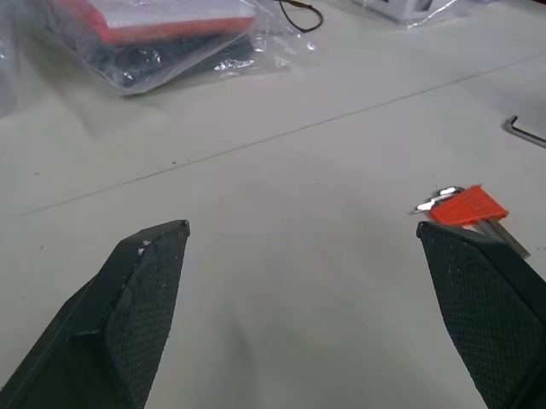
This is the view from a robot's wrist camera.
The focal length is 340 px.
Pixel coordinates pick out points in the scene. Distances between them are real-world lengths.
Input: Point 468,73 and point 105,378: distance? Reply in plain English.
Output: ~46.4 cm
Input: Between point 371,32 and point 159,37, how far is it? Reply in plain English.
Output: It's about 30.8 cm.
Input: Which would the camera see as farther away: point 371,32 or point 105,378? Reply in plain English.
Output: Point 371,32 is the farther one.
Input: Check: point 473,21 nearer than 70 cm to camera? Reply YES or NO.
Output: YES
Input: Would you say point 148,354 is behind point 159,37, depth-wise, from the camera's view? Reply YES or NO.
Output: NO
Input: Is point 468,73 more than 70 cm from where the picture was taken? Reply YES or NO.
Output: NO
Input: From where this photo was taken, how far away is point 90,293? Reply in plain English.
Output: 6.2 cm from the camera.
